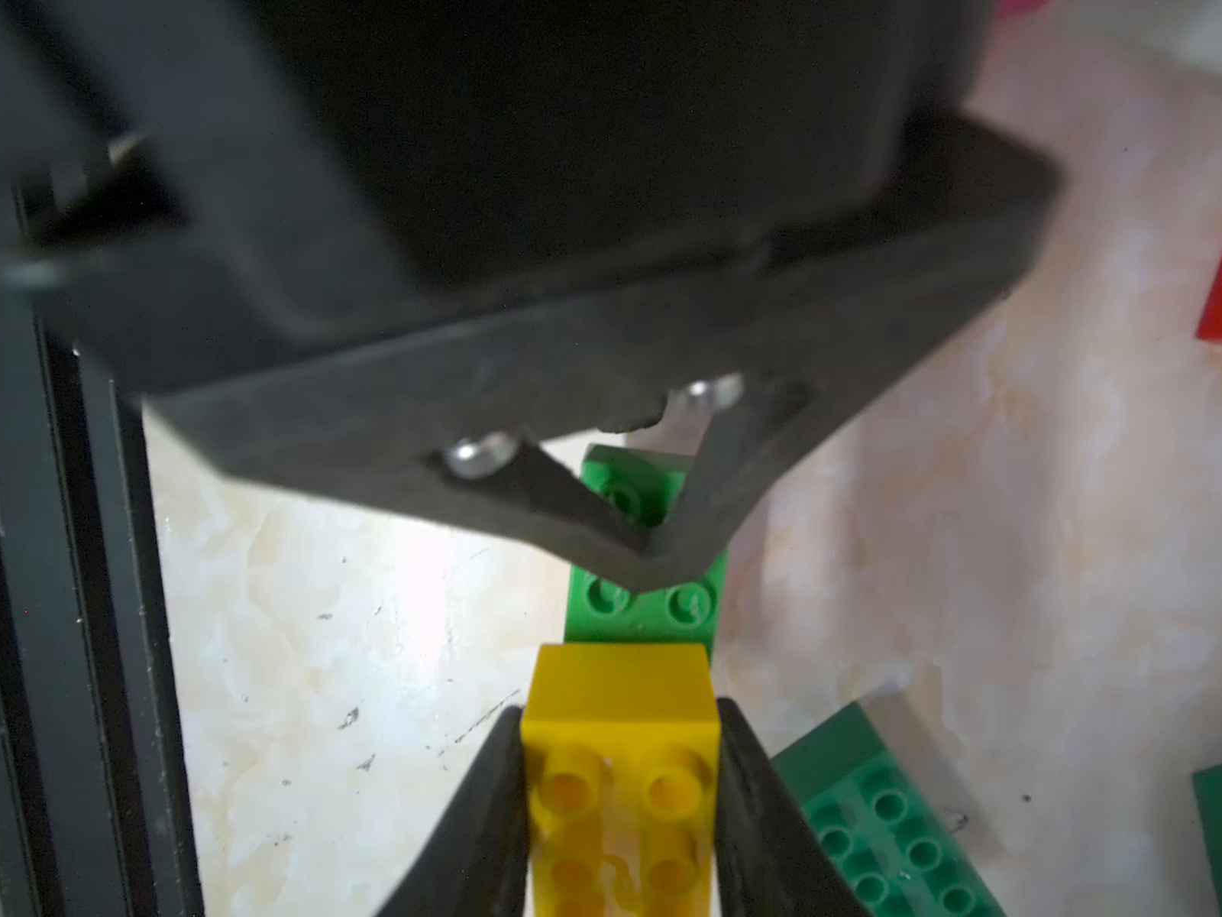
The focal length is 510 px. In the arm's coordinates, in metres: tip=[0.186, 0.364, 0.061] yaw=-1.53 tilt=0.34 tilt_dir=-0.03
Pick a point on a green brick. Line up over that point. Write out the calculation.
Green brick: at (645, 613)
Where the gripper would land: (628, 740)
Error right in the picture ≈ 0.004 m
Error up in the picture ≈ 0.020 m
Picture right, in the arm's axes = (cos(yaw), sin(yaw)) = (cos(-1.53), sin(-1.53)) = (0.041, -0.999)
Picture up, in the arm's axes = (-sin(yaw), cos(yaw)) = (0.999, 0.041)
Move = error right × picture right + error up × picture up = 0.004 × (0.041, -0.999) + 0.020 × (0.999, 0.041) = (0.020, -0.003) m
Goal = tip + move = (0.186, 0.364) + (0.020, -0.003) = (0.206, 0.361) m
Distance to move = √(0.020² + (-0.003)²) = 0.02022 m
Lined up before moving (within 0.02 m)? 0.02022 ≥ 0.02, so no
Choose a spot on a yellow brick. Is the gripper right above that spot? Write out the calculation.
Yellow brick: at (622, 762)
Where the gripper would land: (628, 740)
Error right in the picture ≈ -0.001 m
Error up in the picture ≈ 0.004 m
Picture right, in the arm's axes = (cos(yaw), sin(yaw)) = (cos(-1.53), sin(-1.53)) = (0.041, -0.999)
Picture up, in the arm's axes = (-sin(yaw), cos(yaw)) = (0.999, 0.041)
Move = error right × picture right + error up × picture up = -0.001 × (0.041, -0.999) + 0.004 × (0.999, 0.041) = (0.004, 0.001) m
Goal = tip + move = (0.186, 0.364) + (0.004, 0.001) = (0.190, 0.365) m
Distance to move = √(0.004² + 0.001²) = 0.004 m
Lined up (within 0.02 m)? 0.004 < 0.02, so yes
